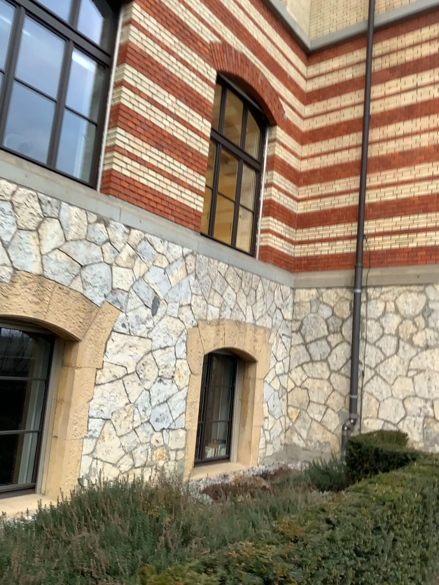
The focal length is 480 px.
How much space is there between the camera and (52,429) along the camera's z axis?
4812mm

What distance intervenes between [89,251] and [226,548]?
3.61 metres

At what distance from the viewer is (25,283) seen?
432 cm

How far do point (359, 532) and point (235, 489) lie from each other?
2329 millimetres

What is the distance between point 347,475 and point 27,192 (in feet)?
13.3

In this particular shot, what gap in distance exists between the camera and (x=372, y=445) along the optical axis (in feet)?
15.6

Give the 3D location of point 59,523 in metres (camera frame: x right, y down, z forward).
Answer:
(-1.00, 1.50, 3.06)

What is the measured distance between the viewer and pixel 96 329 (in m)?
4.90

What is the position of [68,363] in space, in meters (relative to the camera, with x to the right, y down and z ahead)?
(-1.52, 0.78, 4.90)

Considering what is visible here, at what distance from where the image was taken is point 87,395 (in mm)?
4859

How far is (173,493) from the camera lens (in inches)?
136

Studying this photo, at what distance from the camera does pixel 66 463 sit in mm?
4734

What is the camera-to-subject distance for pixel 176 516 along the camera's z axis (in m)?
3.15

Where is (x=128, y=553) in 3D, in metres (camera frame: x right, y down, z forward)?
(-0.50, 1.47, 2.66)

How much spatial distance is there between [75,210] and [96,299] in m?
0.92

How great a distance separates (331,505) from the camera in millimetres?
2439
